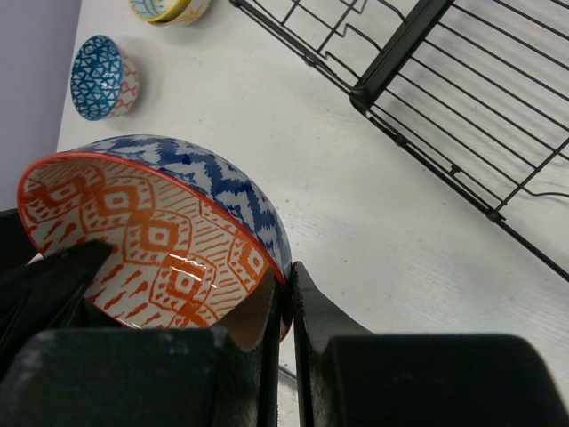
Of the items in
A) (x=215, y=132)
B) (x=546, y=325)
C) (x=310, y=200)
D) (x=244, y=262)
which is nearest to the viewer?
(x=244, y=262)

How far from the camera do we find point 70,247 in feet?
0.506

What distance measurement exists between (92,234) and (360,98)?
0.221m

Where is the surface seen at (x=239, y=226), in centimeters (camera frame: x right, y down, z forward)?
(-1.6, 0.2, 10.7)

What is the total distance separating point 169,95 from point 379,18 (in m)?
0.299

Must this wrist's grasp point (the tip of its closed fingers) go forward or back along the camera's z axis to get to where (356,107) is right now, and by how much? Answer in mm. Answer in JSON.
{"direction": "forward", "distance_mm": 144}

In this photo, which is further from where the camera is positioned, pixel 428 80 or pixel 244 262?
pixel 428 80

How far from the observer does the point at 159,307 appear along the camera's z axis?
175 mm

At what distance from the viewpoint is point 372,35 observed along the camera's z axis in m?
0.355

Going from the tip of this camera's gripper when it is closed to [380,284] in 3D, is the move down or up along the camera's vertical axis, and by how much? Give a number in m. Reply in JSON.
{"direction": "down", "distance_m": 0.049}

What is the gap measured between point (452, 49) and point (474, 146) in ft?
0.302

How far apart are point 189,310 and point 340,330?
120 mm

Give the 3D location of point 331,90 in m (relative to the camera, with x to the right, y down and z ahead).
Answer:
(0.043, -0.140, 0.378)

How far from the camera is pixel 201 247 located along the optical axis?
0.181 meters

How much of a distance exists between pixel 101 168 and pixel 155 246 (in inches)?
1.91

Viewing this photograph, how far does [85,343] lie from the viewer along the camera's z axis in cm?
3.3

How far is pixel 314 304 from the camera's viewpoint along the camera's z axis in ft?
0.312

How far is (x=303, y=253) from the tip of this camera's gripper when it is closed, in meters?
0.254

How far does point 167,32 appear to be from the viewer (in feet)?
1.606

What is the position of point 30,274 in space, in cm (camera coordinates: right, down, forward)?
(-10.4, 2.2, 13.8)

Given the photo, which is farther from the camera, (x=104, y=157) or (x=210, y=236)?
(x=210, y=236)

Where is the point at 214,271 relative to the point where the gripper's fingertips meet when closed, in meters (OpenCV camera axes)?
(-0.039, 0.009, 0.032)

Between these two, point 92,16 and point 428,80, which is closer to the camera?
point 428,80

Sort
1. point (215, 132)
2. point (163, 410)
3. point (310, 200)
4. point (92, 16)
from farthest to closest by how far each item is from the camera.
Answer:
point (92, 16) > point (215, 132) > point (310, 200) > point (163, 410)

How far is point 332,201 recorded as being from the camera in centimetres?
38.3

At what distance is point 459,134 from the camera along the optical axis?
320 mm

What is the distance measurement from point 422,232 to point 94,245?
0.283 m
